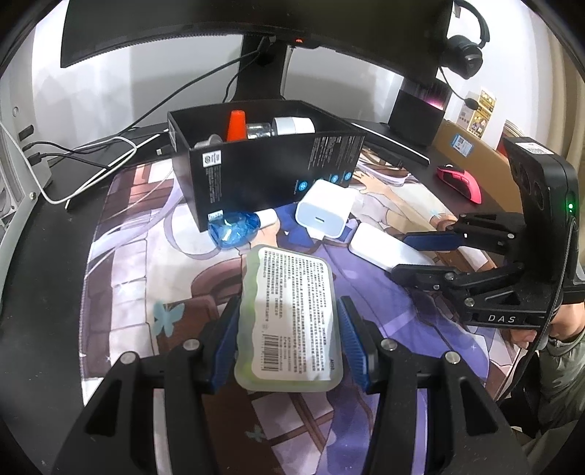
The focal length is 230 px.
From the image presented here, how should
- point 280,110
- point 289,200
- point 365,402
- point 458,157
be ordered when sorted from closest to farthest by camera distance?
point 365,402 < point 289,200 < point 280,110 < point 458,157

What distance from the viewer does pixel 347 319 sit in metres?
0.098

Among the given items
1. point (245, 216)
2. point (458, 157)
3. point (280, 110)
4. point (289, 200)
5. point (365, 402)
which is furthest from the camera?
point (458, 157)

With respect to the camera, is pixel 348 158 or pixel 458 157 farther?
pixel 458 157

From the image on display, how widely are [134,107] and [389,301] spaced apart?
0.659m

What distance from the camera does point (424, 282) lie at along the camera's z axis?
0.467ft

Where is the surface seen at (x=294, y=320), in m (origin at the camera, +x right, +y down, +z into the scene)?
(0.002, 0.038, 0.105)

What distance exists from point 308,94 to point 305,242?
0.574 m

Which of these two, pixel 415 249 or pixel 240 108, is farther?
pixel 240 108

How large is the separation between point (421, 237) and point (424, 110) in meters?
0.448

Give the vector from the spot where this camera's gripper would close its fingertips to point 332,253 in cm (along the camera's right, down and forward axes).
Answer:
(3.4, -2.6, 5.1)

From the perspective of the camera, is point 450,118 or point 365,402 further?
point 450,118

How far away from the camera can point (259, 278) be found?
113 mm

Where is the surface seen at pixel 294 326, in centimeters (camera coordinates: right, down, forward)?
(0.2, 4.0, 10.2)

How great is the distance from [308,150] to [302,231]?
0.070 m

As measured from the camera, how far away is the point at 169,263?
14.8 centimetres

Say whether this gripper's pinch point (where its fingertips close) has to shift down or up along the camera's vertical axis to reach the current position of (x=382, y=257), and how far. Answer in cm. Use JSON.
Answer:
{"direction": "up", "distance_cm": 2.2}

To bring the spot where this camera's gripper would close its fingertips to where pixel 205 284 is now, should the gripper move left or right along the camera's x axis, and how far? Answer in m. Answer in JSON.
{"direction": "left", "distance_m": 0.058}

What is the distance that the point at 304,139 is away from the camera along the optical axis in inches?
6.57

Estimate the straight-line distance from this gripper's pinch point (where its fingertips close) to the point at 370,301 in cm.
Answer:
6.5

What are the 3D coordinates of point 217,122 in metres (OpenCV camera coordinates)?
(-0.083, -0.136, 0.218)

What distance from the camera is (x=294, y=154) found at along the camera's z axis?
172 millimetres

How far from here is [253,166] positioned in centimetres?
15.9

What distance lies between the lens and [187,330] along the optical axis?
119 millimetres

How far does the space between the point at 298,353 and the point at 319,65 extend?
2.272 feet

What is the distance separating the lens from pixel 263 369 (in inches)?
3.31

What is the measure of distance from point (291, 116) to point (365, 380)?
11.68 inches
